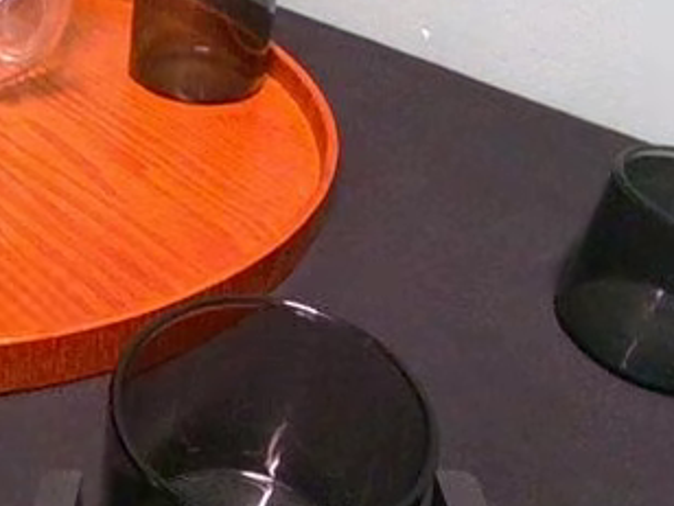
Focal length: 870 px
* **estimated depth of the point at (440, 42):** 52.0 centimetres
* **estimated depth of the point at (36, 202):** 30.5 centimetres
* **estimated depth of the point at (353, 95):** 45.3 centimetres
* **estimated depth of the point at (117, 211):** 31.1 centimetres
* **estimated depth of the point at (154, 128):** 37.0 centimetres
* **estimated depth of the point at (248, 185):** 34.6 centimetres
